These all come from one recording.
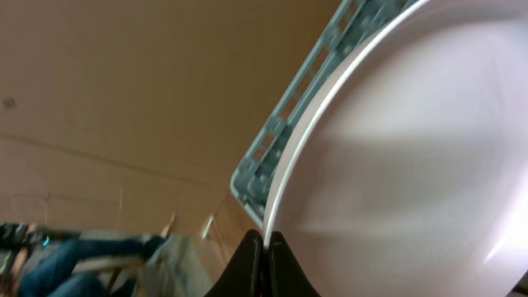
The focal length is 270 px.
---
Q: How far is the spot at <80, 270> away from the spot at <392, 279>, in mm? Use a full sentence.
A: The spot at <392, 279> lies at a distance from the spot at <80, 270> of about 1903 mm.
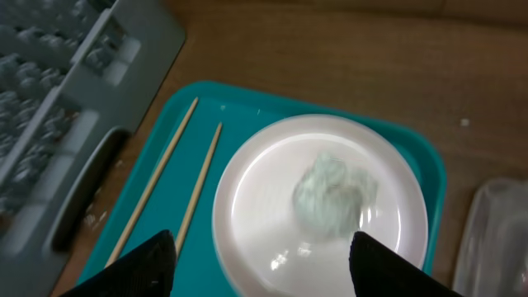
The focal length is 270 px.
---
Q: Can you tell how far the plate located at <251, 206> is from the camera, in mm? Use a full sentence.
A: Relative to the camera, the plate located at <251, 206> sits at a depth of 264 mm.
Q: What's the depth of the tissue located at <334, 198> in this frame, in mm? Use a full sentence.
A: The depth of the tissue located at <334, 198> is 251 mm.
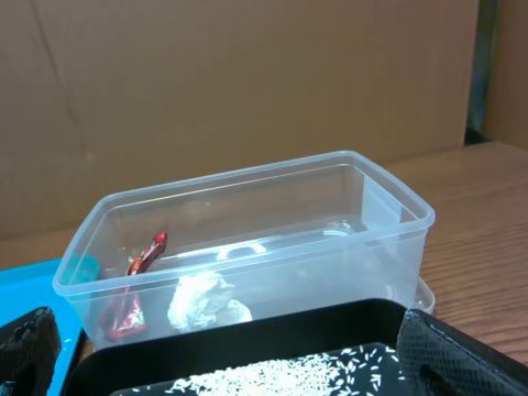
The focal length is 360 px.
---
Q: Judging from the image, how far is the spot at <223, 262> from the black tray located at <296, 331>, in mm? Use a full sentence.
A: distance from the spot at <223, 262> to the black tray located at <296, 331> is roughly 86 mm
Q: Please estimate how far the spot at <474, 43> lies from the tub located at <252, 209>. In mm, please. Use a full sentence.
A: The distance from the spot at <474, 43> to the tub located at <252, 209> is 490 mm.
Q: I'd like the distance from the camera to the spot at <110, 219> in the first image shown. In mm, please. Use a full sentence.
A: The spot at <110, 219> in the first image shown appears at a camera distance of 510 mm.
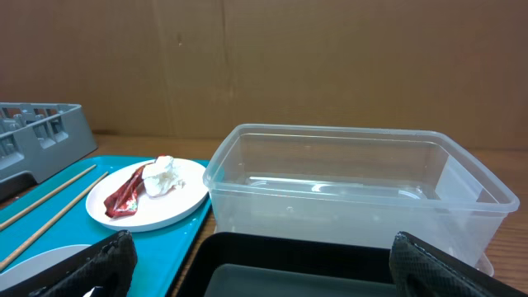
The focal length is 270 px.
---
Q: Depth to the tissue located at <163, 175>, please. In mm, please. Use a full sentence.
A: The distance from the camera to the tissue located at <163, 175> comes out to 424 mm.
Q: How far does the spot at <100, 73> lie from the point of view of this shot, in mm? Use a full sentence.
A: Seen from the camera, the spot at <100, 73> lies at a depth of 629 mm.
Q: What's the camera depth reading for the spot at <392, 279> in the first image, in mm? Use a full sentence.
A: Along the camera's viewing axis, the spot at <392, 279> in the first image is 152 mm out.
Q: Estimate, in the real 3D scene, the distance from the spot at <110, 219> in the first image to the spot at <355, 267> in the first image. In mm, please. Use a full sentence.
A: The spot at <355, 267> in the first image lies at a distance from the spot at <110, 219> in the first image of about 508 mm.
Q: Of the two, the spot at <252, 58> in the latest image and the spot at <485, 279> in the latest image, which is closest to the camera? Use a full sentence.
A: Looking at the spot at <252, 58> in the latest image and the spot at <485, 279> in the latest image, what sits nearer the lens is the spot at <485, 279> in the latest image.
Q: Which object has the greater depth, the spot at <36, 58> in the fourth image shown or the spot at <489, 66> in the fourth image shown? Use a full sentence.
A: Looking at the spot at <36, 58> in the fourth image shown and the spot at <489, 66> in the fourth image shown, the one further back is the spot at <36, 58> in the fourth image shown.
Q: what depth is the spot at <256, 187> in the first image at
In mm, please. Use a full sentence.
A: Seen from the camera, the spot at <256, 187> in the first image lies at a depth of 533 mm.
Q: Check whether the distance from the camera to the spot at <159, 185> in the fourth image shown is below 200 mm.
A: No
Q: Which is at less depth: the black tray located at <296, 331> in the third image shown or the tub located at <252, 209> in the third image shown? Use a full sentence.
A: Of the tub located at <252, 209> in the third image shown and the black tray located at <296, 331> in the third image shown, the one nearer the lens is the black tray.
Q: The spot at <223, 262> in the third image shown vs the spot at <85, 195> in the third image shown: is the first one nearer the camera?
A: Yes
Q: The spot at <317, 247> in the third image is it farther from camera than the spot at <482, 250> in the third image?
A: No
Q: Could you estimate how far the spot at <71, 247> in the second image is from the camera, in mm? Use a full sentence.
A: The distance from the camera to the spot at <71, 247> in the second image is 303 mm.
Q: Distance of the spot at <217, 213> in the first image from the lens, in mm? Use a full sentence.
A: The spot at <217, 213> in the first image appears at a camera distance of 670 mm.
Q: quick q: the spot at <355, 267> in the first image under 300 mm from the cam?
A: Yes
